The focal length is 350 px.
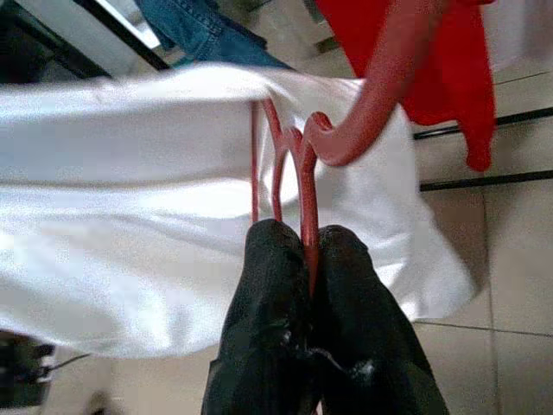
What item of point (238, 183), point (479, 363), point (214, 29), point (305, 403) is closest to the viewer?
point (305, 403)

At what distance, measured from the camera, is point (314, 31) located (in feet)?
3.538

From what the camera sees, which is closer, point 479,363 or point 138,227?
point 138,227

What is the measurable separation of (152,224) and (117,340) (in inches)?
3.50

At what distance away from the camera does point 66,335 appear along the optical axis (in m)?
0.220

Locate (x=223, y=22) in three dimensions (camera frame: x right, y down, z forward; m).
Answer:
(-0.063, -0.216, 0.417)

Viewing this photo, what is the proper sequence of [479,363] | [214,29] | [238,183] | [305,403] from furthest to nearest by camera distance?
[479,363] → [214,29] → [238,183] → [305,403]

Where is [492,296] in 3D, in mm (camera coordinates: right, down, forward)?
(401, 174, 637)

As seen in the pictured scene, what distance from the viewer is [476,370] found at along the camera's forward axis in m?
0.609

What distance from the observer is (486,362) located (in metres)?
0.606

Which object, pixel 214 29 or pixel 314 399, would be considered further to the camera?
pixel 214 29

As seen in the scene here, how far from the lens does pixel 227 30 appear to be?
1.359ft

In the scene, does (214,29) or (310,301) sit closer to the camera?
(310,301)

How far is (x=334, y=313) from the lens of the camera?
64 mm

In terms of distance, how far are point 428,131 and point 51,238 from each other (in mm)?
815

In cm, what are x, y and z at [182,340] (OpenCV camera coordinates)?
(-6.5, 9.6, 24.1)

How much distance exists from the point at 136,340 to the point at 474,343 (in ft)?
2.040

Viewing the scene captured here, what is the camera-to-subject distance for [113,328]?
23.1 centimetres

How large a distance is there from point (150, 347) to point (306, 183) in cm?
20.6

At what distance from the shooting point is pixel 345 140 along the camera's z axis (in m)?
0.060

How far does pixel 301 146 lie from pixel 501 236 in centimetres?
72.4

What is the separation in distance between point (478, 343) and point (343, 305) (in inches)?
27.64

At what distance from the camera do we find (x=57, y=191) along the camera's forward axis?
0.192 metres
